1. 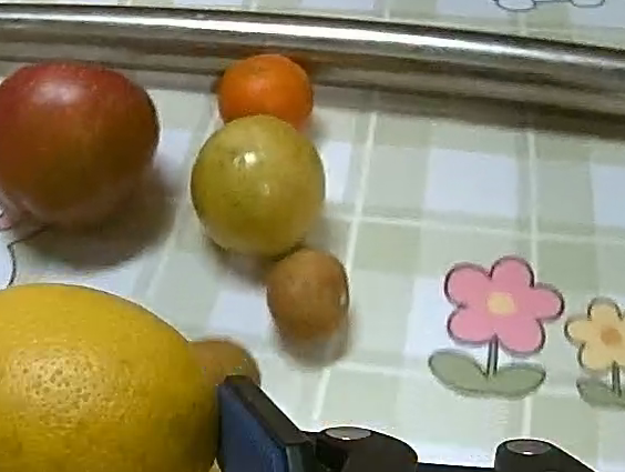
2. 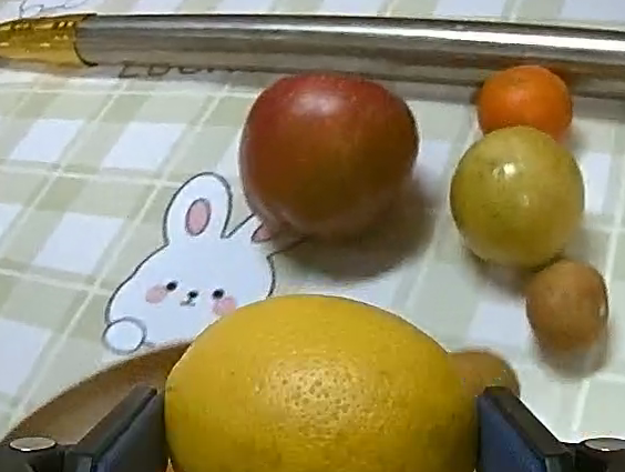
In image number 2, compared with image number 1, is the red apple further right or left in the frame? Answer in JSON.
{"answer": "right"}
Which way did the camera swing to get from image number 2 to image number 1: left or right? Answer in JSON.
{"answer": "right"}
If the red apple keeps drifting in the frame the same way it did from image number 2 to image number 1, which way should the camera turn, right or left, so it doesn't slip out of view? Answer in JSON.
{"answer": "left"}
